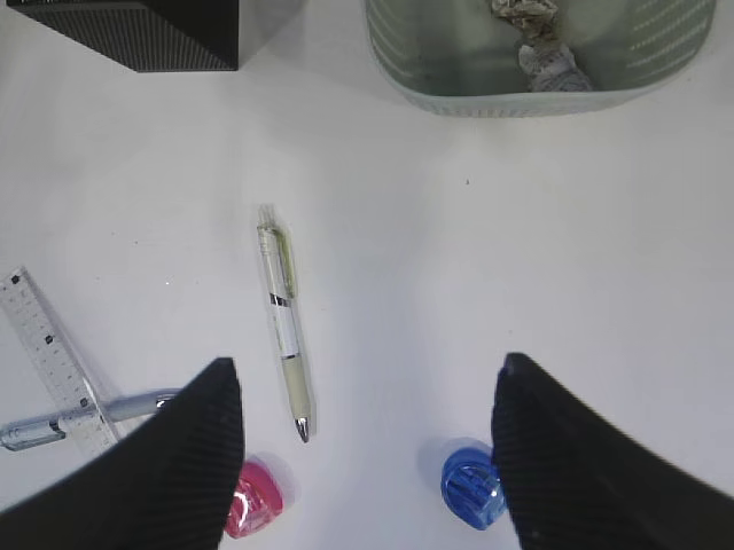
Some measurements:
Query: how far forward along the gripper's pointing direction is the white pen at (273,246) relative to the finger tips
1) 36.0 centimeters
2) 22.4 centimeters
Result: 2)
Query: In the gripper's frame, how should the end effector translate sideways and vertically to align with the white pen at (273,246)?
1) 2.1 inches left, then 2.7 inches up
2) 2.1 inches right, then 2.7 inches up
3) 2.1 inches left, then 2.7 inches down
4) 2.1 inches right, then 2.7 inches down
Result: 3)
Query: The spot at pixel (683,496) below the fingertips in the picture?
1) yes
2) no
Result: 1)
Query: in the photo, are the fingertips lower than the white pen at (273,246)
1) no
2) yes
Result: 2)
